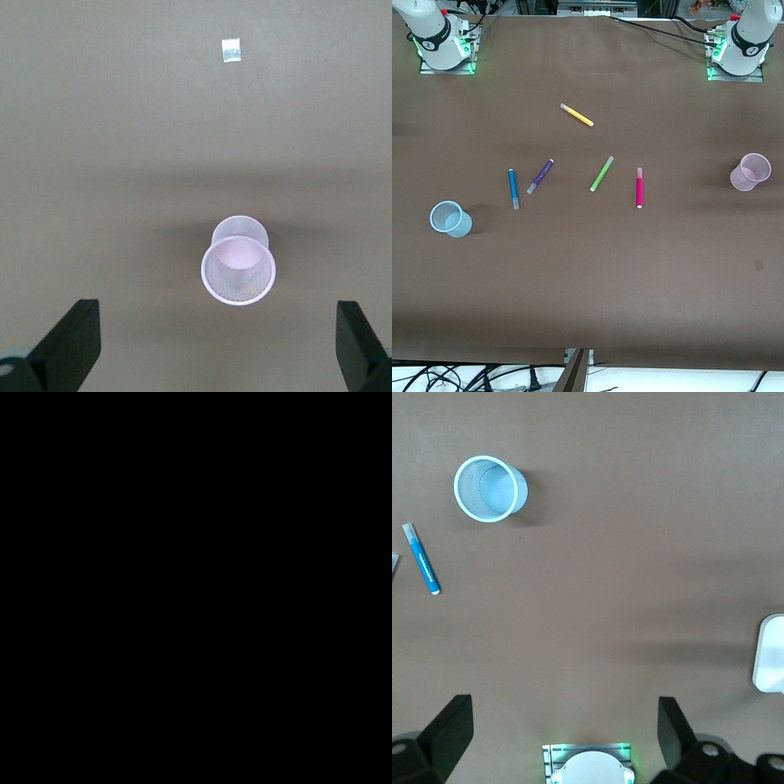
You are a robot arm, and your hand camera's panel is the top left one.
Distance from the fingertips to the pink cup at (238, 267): 42.0 centimetres.
